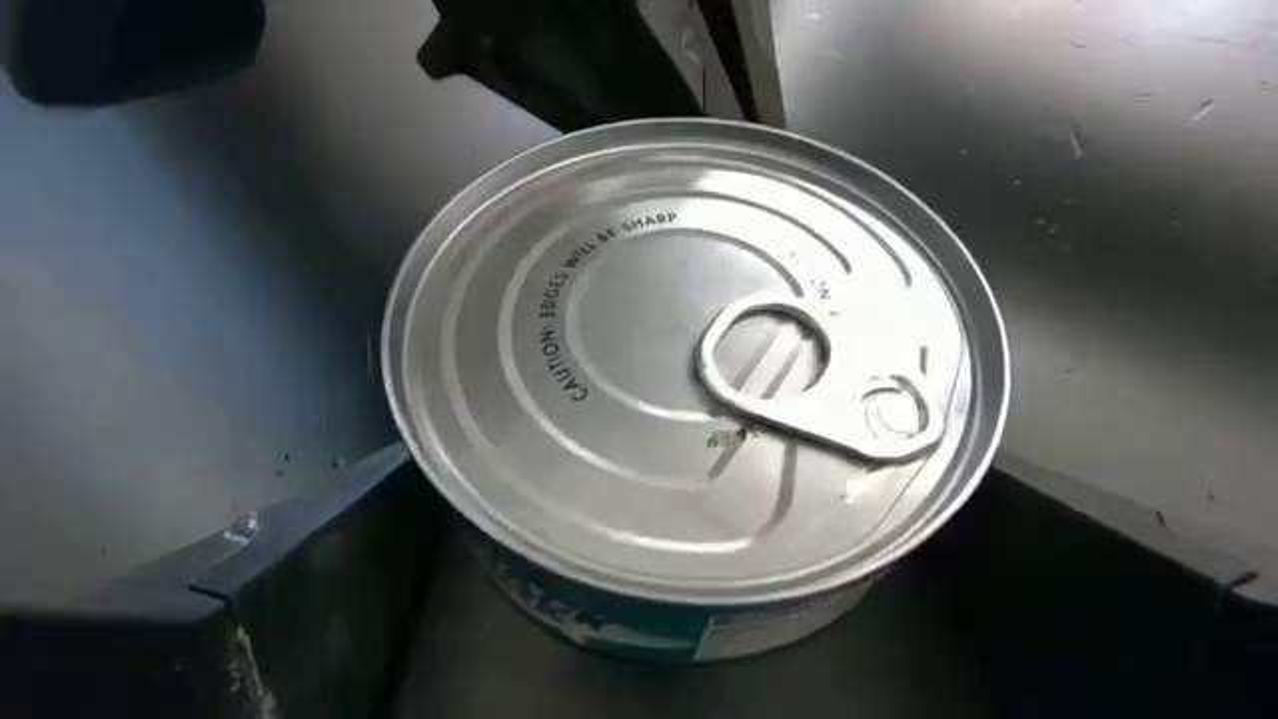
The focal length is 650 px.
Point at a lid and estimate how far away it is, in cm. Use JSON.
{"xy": [649, 222], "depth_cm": 10.0}
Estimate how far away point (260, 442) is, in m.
0.115
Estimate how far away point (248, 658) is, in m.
0.061
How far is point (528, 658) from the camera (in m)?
0.098
